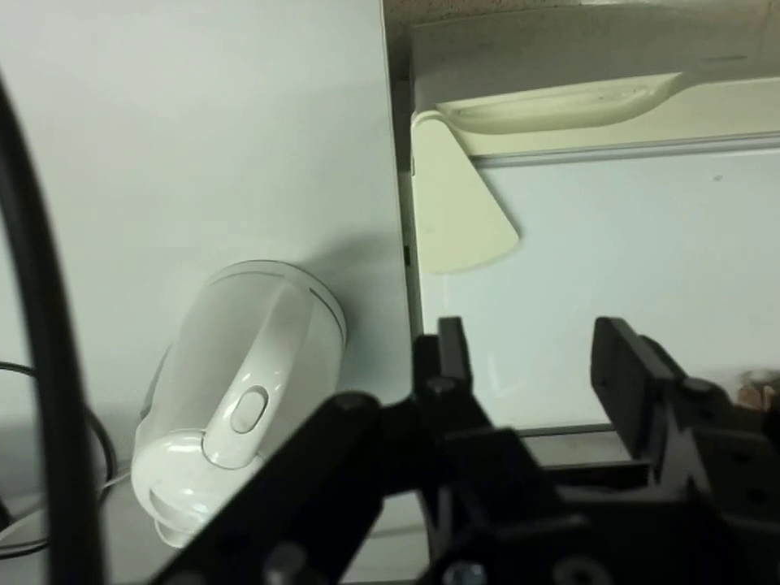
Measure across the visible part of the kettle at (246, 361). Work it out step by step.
Real span ≈ 22.8 cm
Opposite edges: (131, 481), (322, 284)
Span in the image = √((322 - 131)² + (481 - 284)²) = 274 px
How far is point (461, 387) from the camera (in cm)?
12.7
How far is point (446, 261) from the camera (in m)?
0.43
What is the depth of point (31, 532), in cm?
75.8
